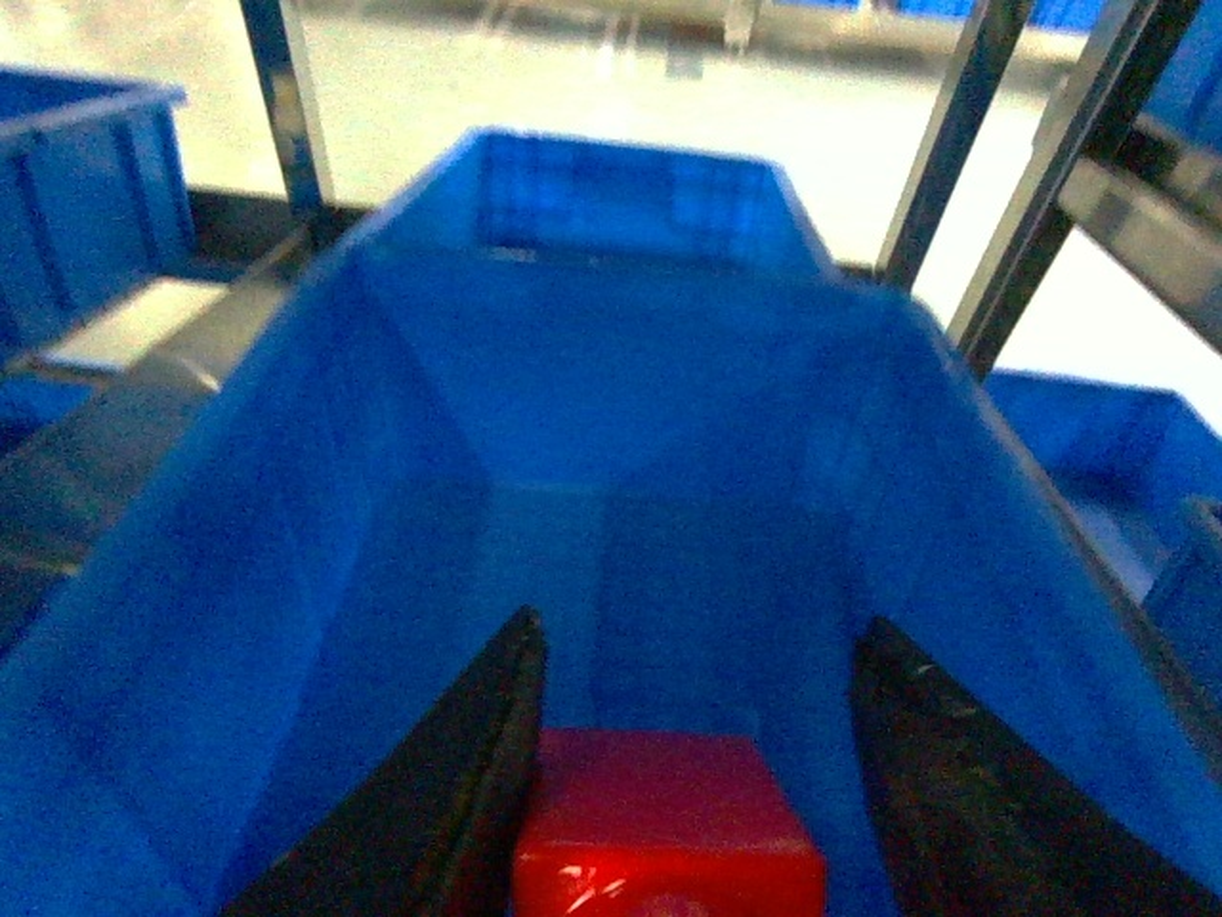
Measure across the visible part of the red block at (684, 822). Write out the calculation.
Real span ≈ 2.9 cm
Edges: (527, 822), (799, 822)
Apparent span = 799 − 527 = 272 px
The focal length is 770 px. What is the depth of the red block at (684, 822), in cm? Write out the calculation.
Distance = focal length × real span / apparent span = 770 × 2.9 / 272 = 8.2 cm
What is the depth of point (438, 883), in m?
0.060
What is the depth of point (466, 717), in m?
0.076
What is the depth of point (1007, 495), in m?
0.296
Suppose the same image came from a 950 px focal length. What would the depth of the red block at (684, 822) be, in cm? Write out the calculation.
Distance = focal length × real span / apparent span = 950 × 2.9 / 272 = 10.1 cm
